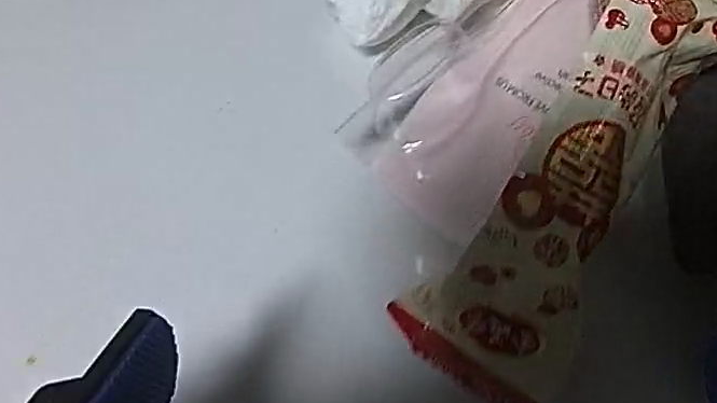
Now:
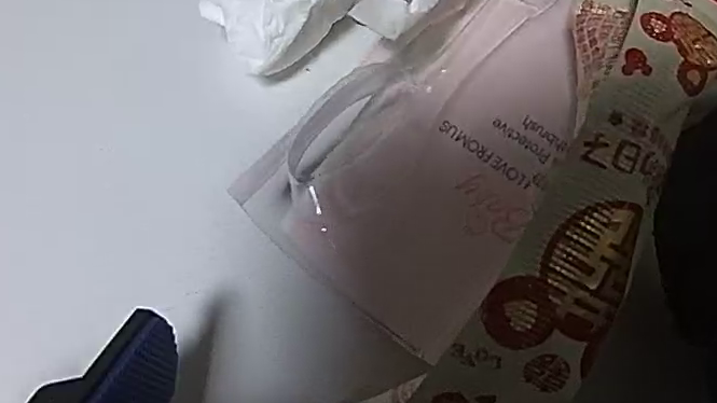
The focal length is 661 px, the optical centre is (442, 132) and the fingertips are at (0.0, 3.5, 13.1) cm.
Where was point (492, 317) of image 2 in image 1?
[508, 206]
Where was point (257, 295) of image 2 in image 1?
[352, 214]
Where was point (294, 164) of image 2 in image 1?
[381, 115]
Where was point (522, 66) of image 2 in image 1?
[557, 31]
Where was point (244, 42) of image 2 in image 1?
[351, 19]
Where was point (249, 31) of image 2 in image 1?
[356, 11]
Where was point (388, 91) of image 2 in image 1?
[452, 56]
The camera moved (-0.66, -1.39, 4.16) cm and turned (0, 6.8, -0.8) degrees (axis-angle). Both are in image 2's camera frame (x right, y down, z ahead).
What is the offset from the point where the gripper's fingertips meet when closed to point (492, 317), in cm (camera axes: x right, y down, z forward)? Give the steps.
Match in image 1: (508, 206)
Lens distortion: small
Without the rotation = (508, 206) rotated by (0, -6.8, 0.8) degrees = (428, 206)
Disparity in y = 206 − 317 = -111 px
Pixels from centre = 206 − 132 = 74 px
Depth = (focal length × move down − pixels from centre × move ahead) / disparity = (661 × (-1.39) − 74 × 4.16) / (-111) = (-918.79 − 307.84) / (-111) = -1226.63 / (-111) = 11.1 cm
Right of the camera = (x − centre x) × depth / focal length = (492 − 442) × 11.1 / 661 = 0.8 cm
Down from the camera = (y − centre y) × depth / focal length = (317 − 132) × 11.1 / 661 = 3.1 cm
Offset = (right, down, depth) − fingertips = (0.8, 3.1, 11.1) − (0.0, 3.5, 13.1) = (0.8, -0.4, -2.0) cm
Would closing now pinch that exact spot? yes
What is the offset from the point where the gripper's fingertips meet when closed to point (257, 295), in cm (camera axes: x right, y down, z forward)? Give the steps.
Match in image 1: (352, 214)
Lens distortion: too large to triangulate
Estimated depth ≈ 13.8 cm
Right of the camera ≈ -4.1 cm
Down from the camera ≈ 3.6 cm
Offset = (right, down, depth) − fingertips = (-4.1, 3.6, 13.8) − (0.0, 3.5, 13.1) = (-4.1, 0.1, 0.7) cm
Would closing now pinch that exact spot? maybe
